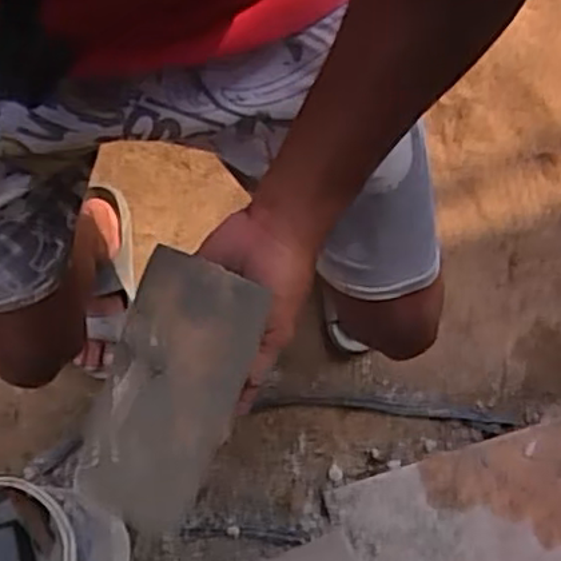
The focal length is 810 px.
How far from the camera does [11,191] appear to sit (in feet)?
2.051

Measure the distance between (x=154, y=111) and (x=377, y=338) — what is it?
0.256 m

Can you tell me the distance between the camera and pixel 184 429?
0.474 meters

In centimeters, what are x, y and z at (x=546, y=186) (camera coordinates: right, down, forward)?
(37.8, -13.2, 115.3)

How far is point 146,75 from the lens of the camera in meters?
0.613

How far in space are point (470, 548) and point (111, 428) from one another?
2.096ft

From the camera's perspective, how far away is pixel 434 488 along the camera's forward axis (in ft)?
3.329

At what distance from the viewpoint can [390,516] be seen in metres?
0.996

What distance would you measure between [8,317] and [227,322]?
0.918ft

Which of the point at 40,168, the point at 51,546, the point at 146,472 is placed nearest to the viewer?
the point at 146,472

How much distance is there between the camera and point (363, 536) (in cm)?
97.5

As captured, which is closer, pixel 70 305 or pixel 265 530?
pixel 70 305

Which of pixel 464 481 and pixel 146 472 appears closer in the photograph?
pixel 146 472

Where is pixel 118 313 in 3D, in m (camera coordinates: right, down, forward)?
(-0.213, 0.046, 1.089)

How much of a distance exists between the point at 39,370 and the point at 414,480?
524 millimetres

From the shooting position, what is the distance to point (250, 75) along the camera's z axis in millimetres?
600

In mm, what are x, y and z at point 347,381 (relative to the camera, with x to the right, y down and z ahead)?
(90, 134, 1065)

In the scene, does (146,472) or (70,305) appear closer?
(146,472)

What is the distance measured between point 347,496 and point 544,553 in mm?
257

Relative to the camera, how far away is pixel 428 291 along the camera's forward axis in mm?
677

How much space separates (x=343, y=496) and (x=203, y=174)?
46.5 cm

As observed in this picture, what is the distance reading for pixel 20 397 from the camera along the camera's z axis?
1.098 metres

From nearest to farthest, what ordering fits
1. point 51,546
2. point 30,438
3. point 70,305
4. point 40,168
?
point 40,168 < point 70,305 < point 51,546 < point 30,438
